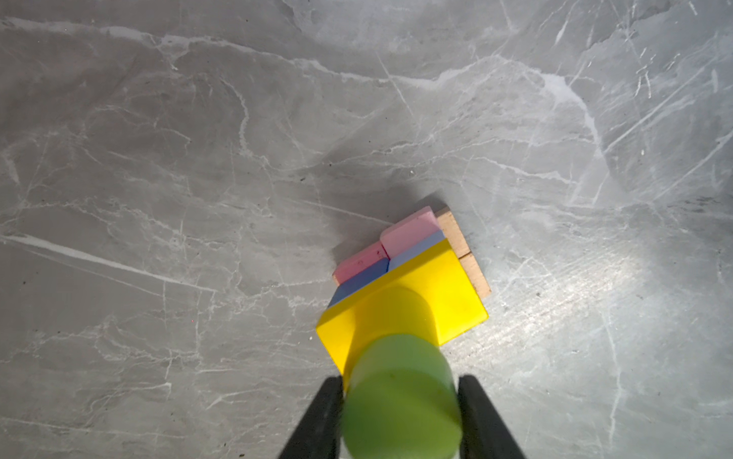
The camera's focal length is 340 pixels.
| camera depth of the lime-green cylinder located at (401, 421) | 3.4 inches |
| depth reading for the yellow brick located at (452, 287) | 4.9 inches |
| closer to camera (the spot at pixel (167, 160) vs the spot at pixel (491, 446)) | The spot at pixel (491, 446) |
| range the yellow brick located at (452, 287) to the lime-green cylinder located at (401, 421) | 2.0 inches |
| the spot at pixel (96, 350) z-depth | 9.6 inches |
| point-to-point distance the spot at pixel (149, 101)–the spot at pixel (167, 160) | 1.3 inches |
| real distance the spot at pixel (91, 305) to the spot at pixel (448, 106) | 9.8 inches |
